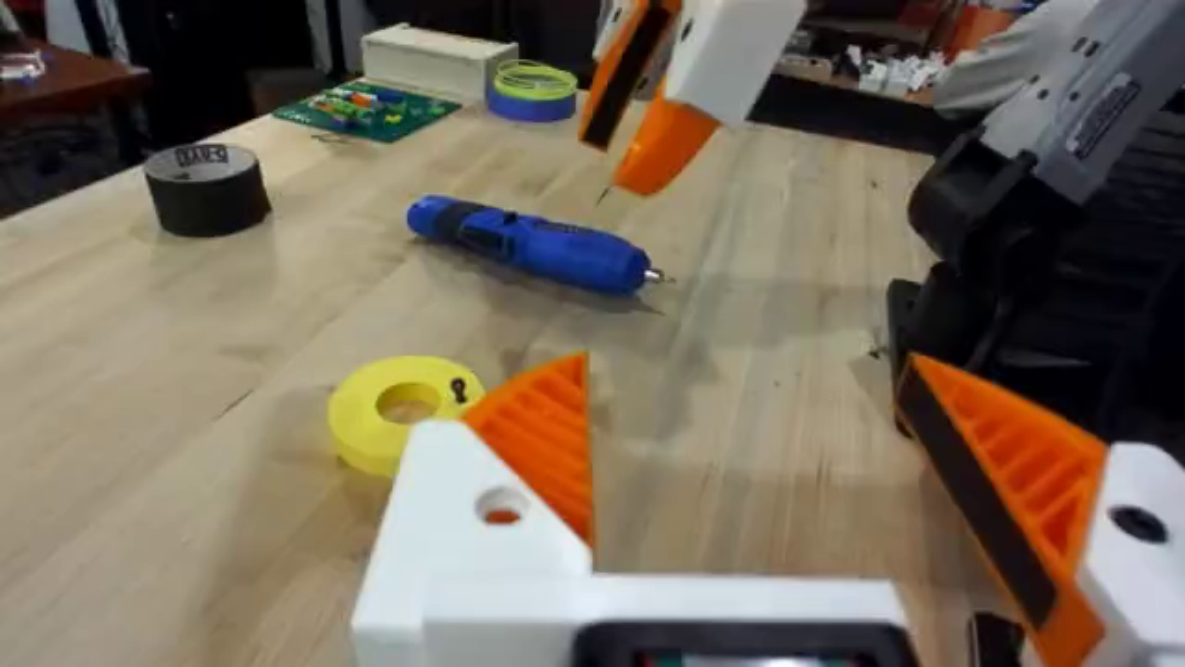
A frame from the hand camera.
Whats the length of the blue screwdriver at <578, 256>
(Unit: meters)

around 0.218 meters

Estimate the blue screwdriver at <578, 256>'s real width, not how big it looks in the image. (Unit: meters)

Around 0.042 meters, I'd say.

Q: distance between the black tape roll at <204, 176> and the blue screwdriver at <578, 256>? (Unit: meters)

Estimated: 0.320 meters.

From the camera, how far is the blue screwdriver at <578, 256>? (Unit: meters)

It's roughly 0.515 meters from the lens.

